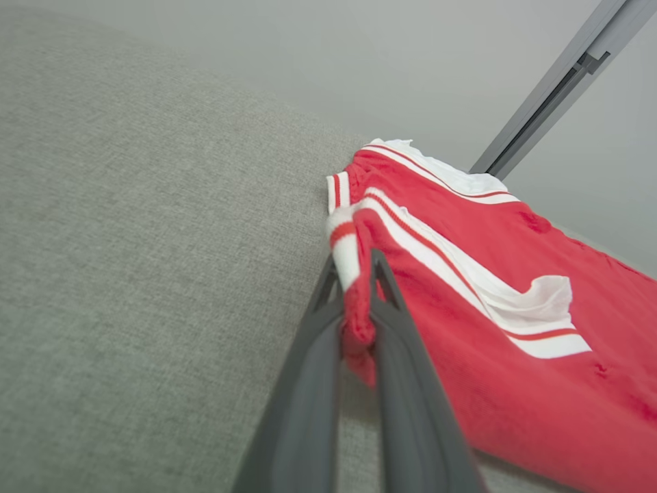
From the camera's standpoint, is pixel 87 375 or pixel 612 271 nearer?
pixel 87 375

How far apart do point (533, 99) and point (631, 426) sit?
1.698 feet

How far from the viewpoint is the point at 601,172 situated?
1.818 feet

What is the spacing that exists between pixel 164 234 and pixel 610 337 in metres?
0.278

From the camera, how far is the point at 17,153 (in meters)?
0.167

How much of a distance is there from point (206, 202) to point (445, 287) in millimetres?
128

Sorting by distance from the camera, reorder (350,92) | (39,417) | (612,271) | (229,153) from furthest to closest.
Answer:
(350,92) > (612,271) > (229,153) > (39,417)

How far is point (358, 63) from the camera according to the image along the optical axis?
1.713 feet

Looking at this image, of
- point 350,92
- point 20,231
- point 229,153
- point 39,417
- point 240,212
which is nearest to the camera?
point 39,417

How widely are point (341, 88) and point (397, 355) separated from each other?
0.567 m

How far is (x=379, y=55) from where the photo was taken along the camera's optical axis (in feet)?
1.661

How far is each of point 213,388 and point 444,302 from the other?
98 mm

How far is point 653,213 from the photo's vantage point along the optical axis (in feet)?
1.889

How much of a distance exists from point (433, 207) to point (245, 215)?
134mm

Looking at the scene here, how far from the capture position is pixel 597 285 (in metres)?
0.245

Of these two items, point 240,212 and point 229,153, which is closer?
point 240,212

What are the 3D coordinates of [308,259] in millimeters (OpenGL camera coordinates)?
(-10, -6, -175)

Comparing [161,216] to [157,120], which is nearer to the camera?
[161,216]

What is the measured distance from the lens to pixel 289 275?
16.5 centimetres

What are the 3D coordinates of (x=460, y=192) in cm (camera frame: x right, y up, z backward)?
(11.2, 4.7, -27.4)

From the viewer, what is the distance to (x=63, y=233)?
0.478 feet

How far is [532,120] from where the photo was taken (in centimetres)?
54.0

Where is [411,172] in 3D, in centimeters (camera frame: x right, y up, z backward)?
(6.6, 6.0, -26.1)
